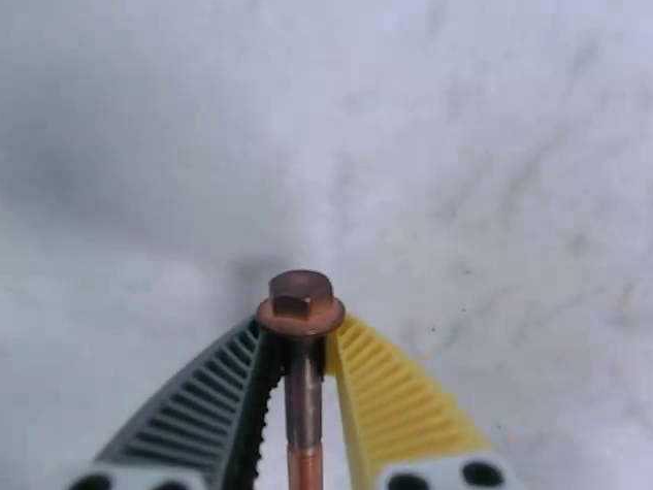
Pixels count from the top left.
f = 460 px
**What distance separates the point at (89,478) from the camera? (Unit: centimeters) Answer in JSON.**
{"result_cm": 7.2}

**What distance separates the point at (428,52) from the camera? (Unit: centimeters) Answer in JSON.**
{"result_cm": 10.7}

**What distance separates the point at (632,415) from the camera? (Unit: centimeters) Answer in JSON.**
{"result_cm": 16.4}

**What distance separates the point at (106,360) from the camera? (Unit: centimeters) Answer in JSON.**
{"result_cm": 16.4}

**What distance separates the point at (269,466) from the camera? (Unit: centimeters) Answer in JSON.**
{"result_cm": 18.9}

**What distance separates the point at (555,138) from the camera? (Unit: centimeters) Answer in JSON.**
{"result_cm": 11.6}

